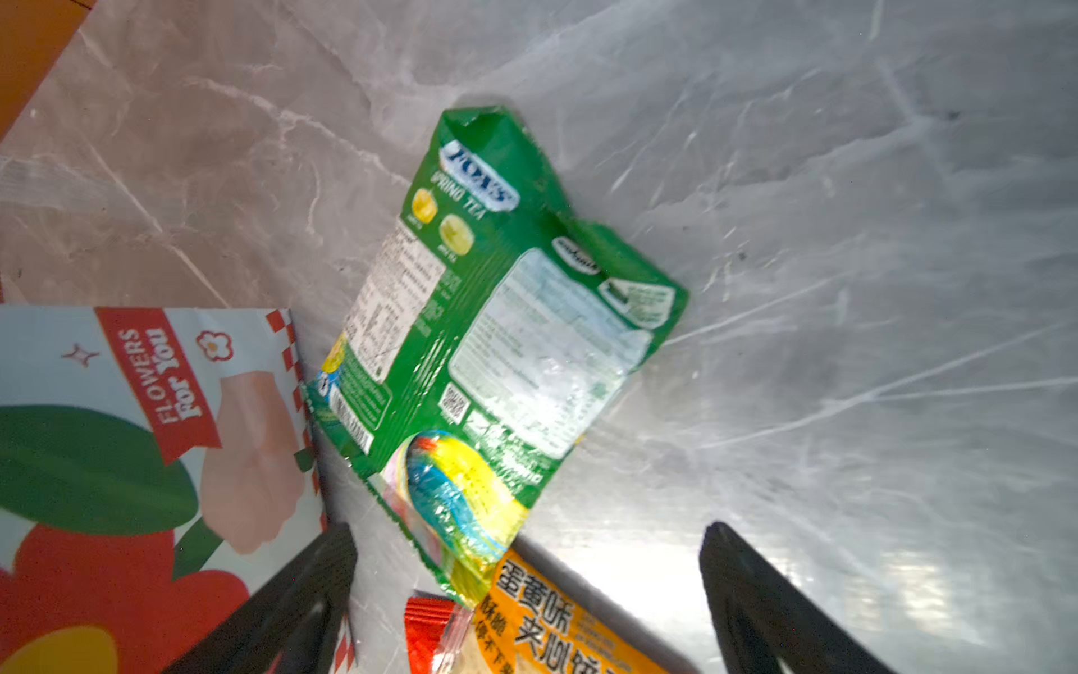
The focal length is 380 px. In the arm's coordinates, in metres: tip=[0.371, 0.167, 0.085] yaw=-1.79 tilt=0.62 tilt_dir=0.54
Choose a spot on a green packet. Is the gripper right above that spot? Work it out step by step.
Green packet: at (511, 312)
Where the gripper would land: (597, 449)
Offset right in the image ≈ -0.025 m
Offset up in the image ≈ 0.054 m
Image right, in the arm's axes = (cos(yaw), sin(yaw)) = (cos(-1.79), sin(-1.79)) = (-0.217, -0.976)
Image up, in the arm's axes = (-sin(yaw), cos(yaw)) = (0.976, -0.217)
Move = offset right × image right + offset up × image up = -0.025 × (-0.217, -0.976) + 0.054 × (0.976, -0.217) = (0.058, 0.013) m
Target = tip + move = (0.371, 0.167) + (0.058, 0.013) = (0.429, 0.180) m
Distance to move = √(0.058² + 0.013²) = 0.059 m
Lined up (within 0.02 m)? 0.059 ≥ 0.02, so no
